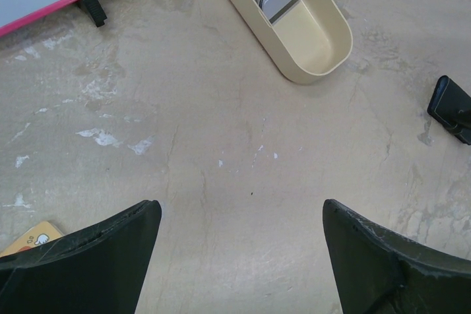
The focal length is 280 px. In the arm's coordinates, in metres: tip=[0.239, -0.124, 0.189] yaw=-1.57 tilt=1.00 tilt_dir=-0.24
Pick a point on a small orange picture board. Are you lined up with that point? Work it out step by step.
Small orange picture board: at (43, 233)
Spot straight below the gripper: (190, 200)
Error right in the picture ≈ -0.132 m
Error up in the picture ≈ -0.029 m
Picture right, in the arm's axes = (cos(yaw), sin(yaw)) = (cos(-1.57), sin(-1.57)) = (0.001, -1.000)
Picture up, in the arm's axes = (-sin(yaw), cos(yaw)) = (1.000, 0.001)
Move = error right × picture right + error up × picture up = -0.132 × (0.001, -1.000) + (-0.029) × (1.000, 0.001) = (-0.029, 0.132) m
New position = tip + move = (0.239, -0.124) + (-0.029, 0.132) = (0.210, 0.008) m
Length of the move = √((-0.029)² + 0.132²) = 0.135 m
Lined up (within 0.02 m)? 0.135 ≥ 0.02, so no
